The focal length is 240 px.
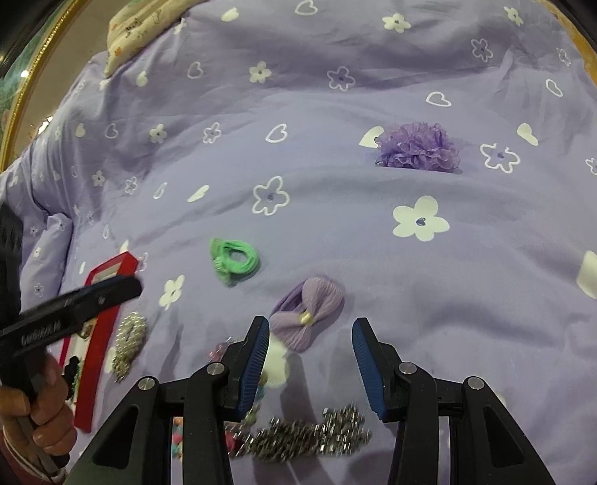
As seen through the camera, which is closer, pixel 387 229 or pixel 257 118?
pixel 387 229

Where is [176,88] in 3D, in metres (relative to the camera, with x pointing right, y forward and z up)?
(-0.253, 0.377, 0.323)

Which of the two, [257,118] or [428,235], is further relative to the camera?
[257,118]

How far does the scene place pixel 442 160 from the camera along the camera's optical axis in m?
0.168

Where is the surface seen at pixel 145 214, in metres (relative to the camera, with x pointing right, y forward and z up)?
(-0.290, 0.390, 0.057)

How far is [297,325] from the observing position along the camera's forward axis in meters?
0.138

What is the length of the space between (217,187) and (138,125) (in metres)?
0.319

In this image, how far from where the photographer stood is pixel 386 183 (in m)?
0.185

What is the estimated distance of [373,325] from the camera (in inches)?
5.21

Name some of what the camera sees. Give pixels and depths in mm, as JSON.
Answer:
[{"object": "lilac bow", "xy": [309, 313], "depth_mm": 138}, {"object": "bed", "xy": [381, 234], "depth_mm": 168}]

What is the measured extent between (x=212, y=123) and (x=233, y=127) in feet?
0.183

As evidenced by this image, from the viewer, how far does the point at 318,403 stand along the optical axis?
0.379ft

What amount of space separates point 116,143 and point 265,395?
1.959 ft

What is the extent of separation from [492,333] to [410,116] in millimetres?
268

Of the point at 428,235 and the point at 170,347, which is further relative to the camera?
the point at 170,347

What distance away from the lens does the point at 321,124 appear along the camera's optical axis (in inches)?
11.86

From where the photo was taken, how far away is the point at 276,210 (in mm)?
231

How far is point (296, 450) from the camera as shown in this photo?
0.098m
